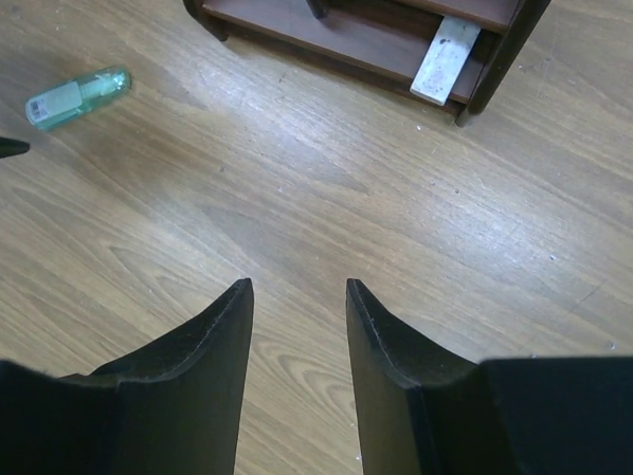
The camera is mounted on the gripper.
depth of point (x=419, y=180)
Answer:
28.0 cm.
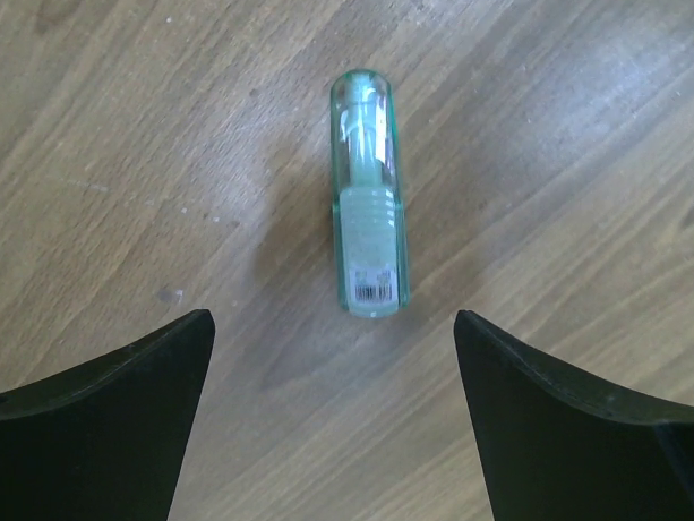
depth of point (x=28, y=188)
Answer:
17.3 cm.
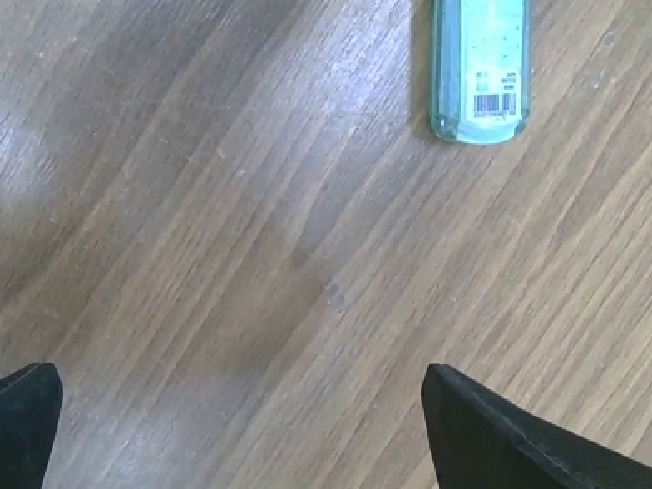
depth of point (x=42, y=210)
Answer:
16.0 cm.
